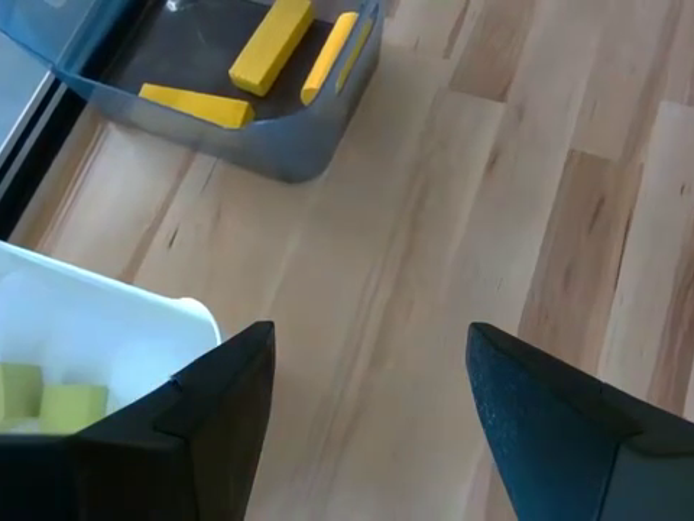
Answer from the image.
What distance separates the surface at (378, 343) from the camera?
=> roughly 257mm
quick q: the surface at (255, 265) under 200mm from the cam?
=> no
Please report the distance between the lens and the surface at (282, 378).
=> roughly 256mm
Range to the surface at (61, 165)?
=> roughly 311mm
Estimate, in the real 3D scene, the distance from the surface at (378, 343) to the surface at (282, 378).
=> roughly 56mm
